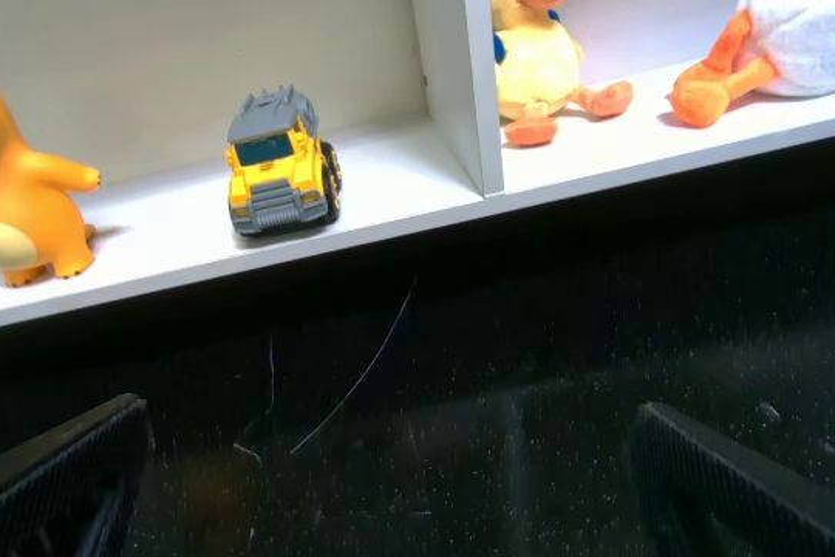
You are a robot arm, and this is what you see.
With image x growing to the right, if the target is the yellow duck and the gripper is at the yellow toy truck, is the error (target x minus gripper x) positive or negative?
positive
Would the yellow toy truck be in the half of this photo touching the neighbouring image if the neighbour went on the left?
yes
